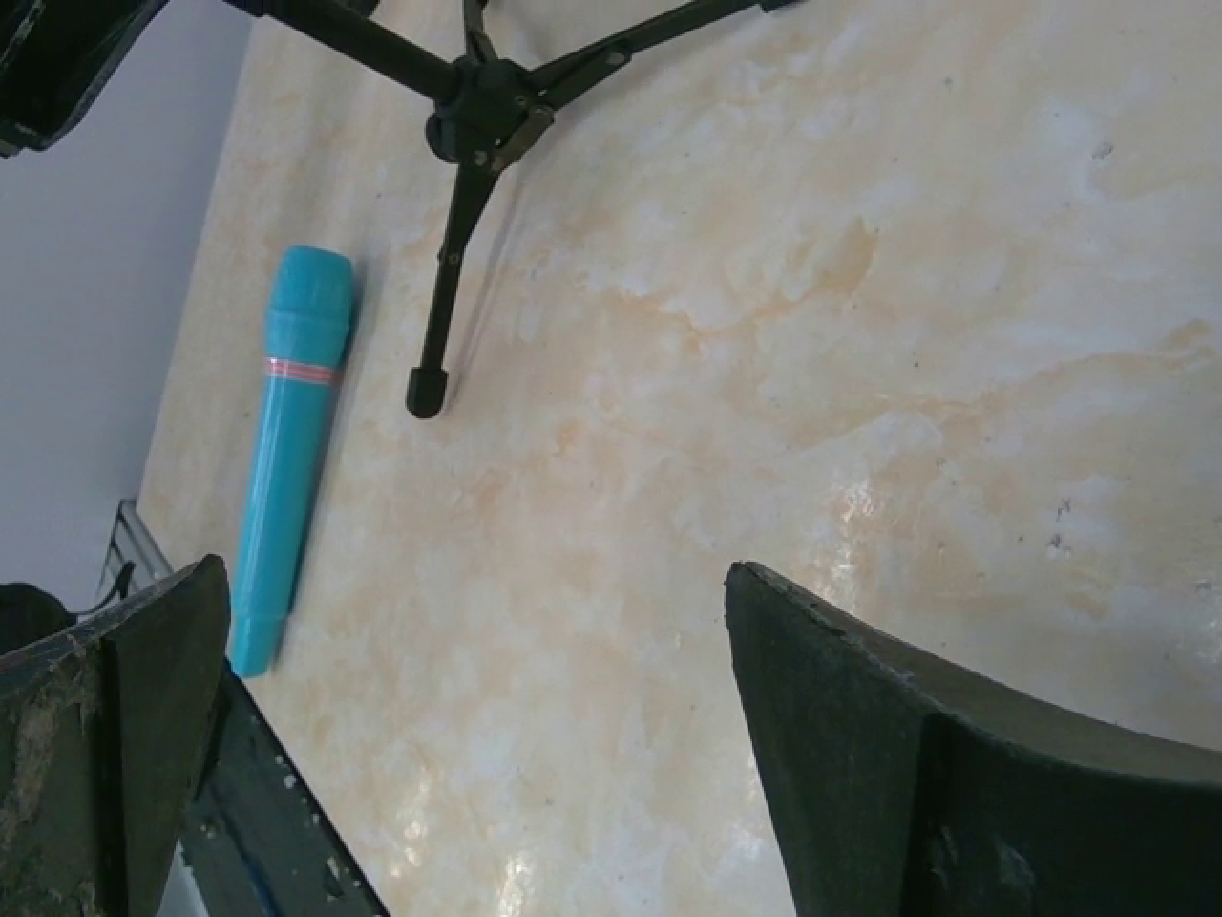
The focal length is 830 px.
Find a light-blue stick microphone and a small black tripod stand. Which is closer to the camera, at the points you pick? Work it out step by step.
Light-blue stick microphone: pixel (310, 304), depth ≈ 43.0 cm
Small black tripod stand: pixel (501, 100), depth ≈ 30.0 cm
Comparison: 30.0 < 43.0
Closer: small black tripod stand
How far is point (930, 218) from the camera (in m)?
0.20
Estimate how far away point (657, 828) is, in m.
0.23
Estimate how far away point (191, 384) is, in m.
0.70
